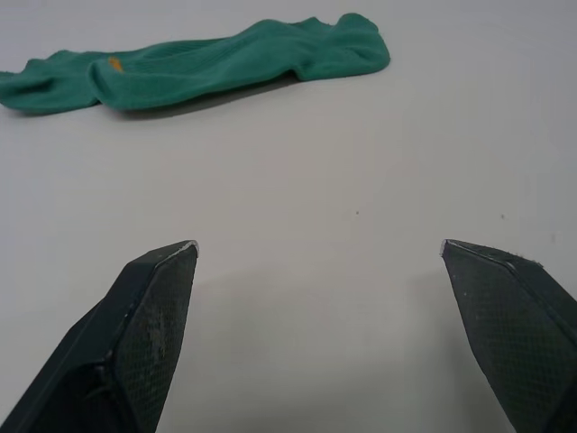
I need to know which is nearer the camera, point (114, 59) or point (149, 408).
Point (149, 408)
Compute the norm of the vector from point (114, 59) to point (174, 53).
About 41 millimeters
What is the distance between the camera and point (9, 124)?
About 236 millimeters
